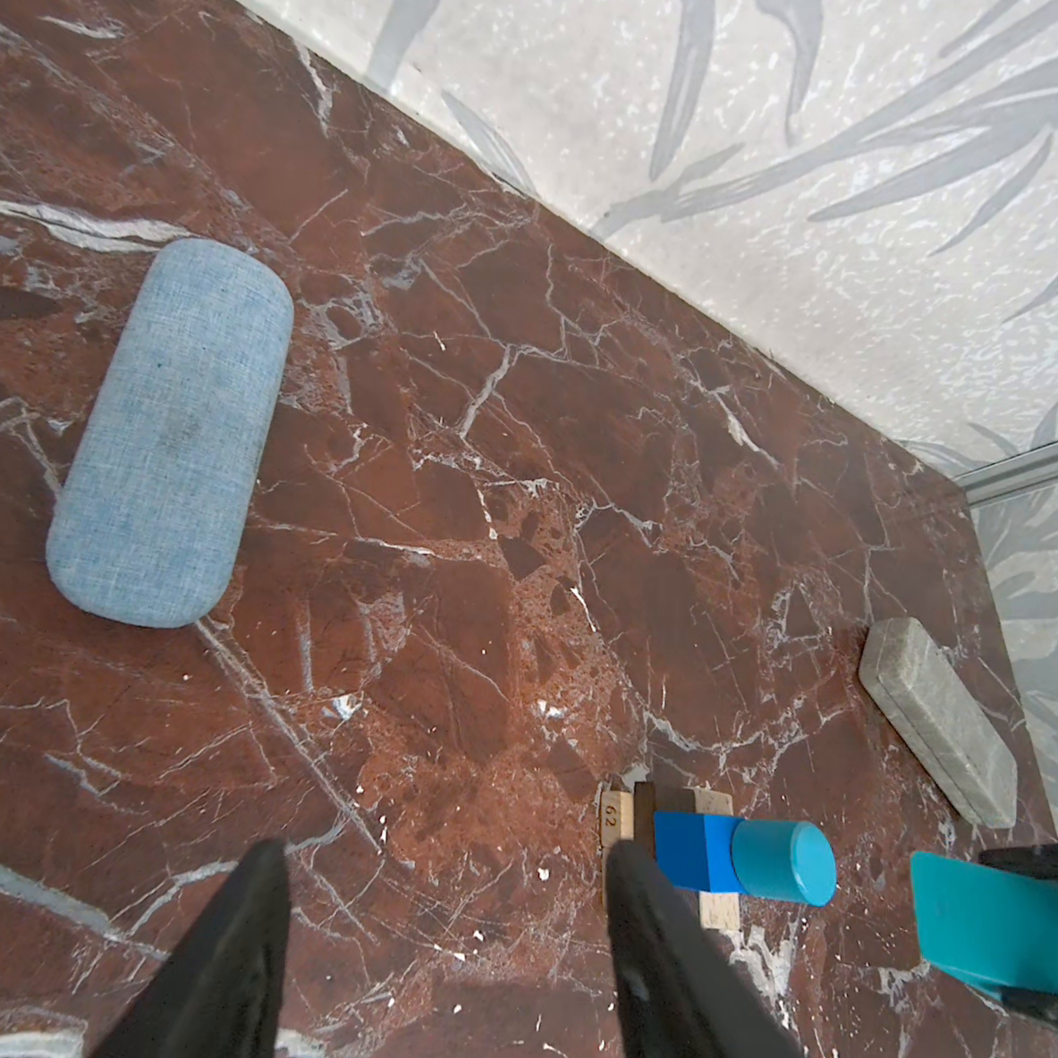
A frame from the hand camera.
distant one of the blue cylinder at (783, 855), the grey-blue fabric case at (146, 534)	The blue cylinder
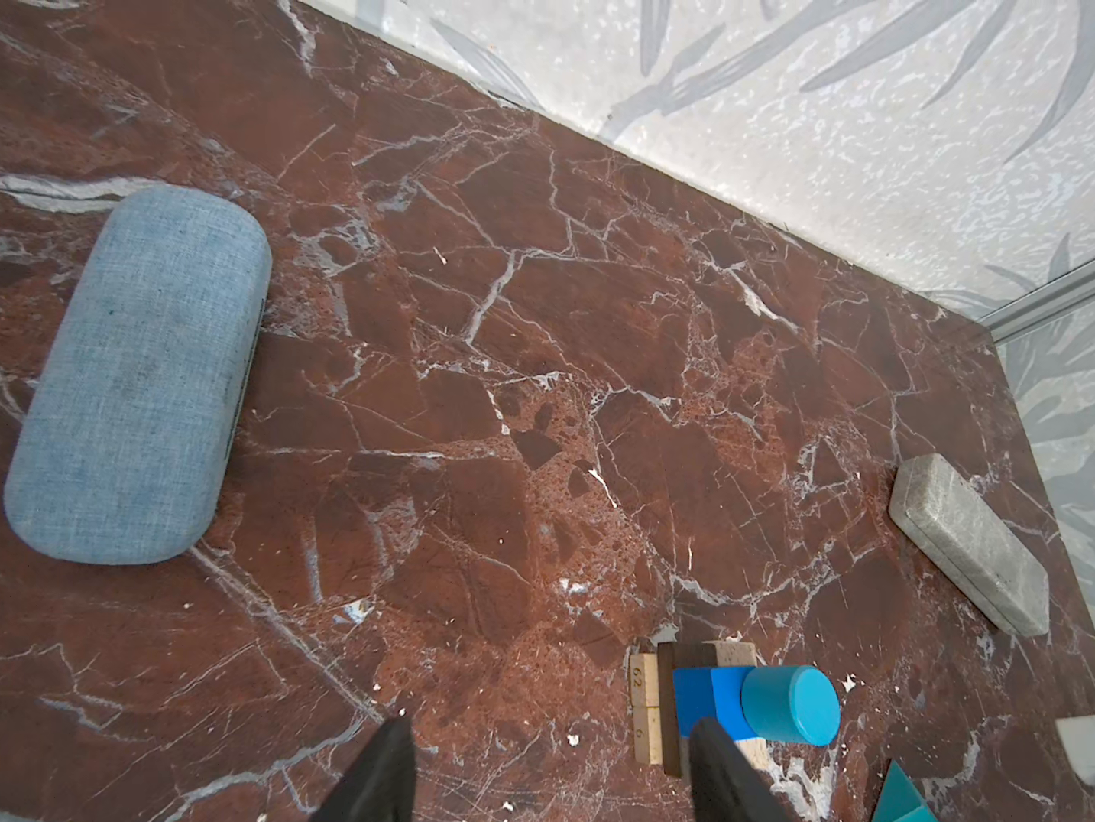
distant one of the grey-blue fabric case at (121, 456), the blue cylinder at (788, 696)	The blue cylinder
